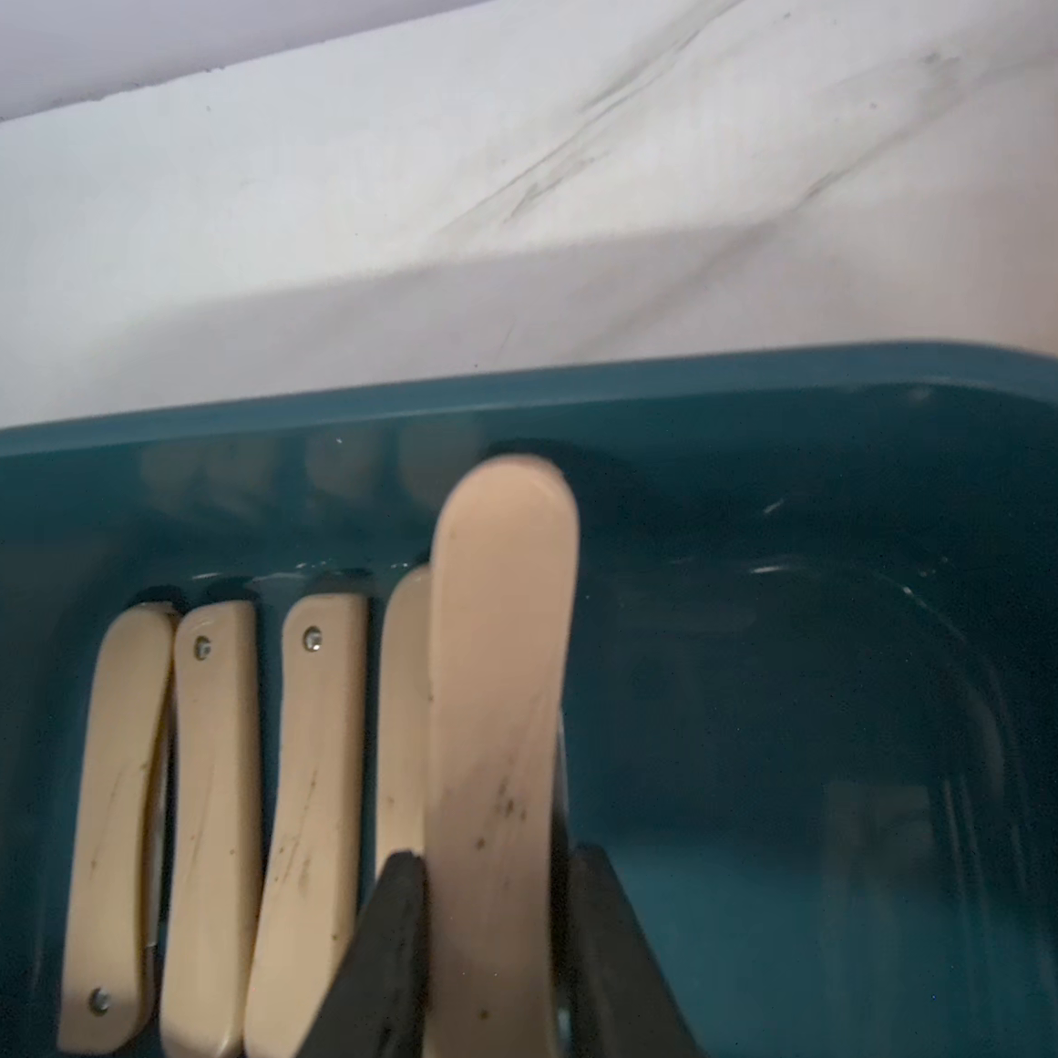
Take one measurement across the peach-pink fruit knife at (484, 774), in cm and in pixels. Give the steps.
True size ≈ 1.9 cm
Endpoints: (427, 773), (559, 776)
Size in the image = sqrt((559 - 427)^2 + (776 - 773)^2) = 132 px
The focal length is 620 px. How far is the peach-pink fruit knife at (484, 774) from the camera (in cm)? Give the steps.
Depth = focal length * true size / size in the image = 620 * 1.9 / 132 = 8.9 cm
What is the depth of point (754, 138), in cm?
16.2
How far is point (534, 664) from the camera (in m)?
0.09
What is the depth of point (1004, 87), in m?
0.15
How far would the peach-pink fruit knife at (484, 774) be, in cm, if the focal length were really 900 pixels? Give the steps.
Depth = focal length * true size / size in the image = 900 * 1.9 / 132 = 13.0 cm
